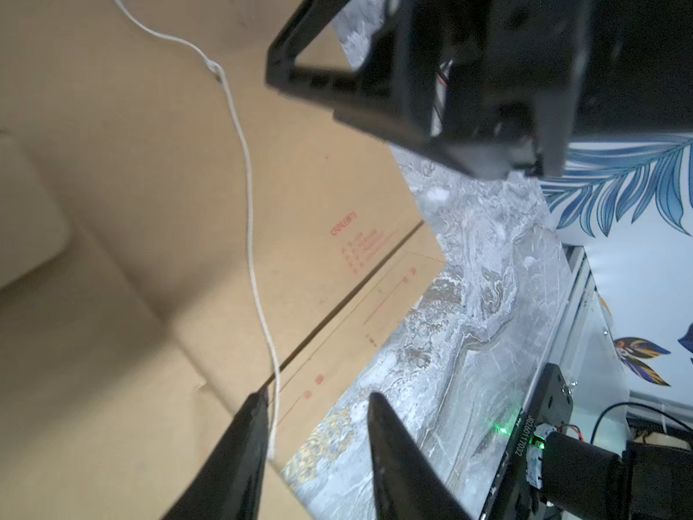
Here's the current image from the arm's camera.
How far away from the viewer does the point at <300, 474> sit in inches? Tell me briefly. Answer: Estimated at 6.9 inches.
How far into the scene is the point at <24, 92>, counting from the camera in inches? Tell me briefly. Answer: Depth: 4.0 inches.
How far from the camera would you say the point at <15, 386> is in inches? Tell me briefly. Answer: About 3.9 inches.
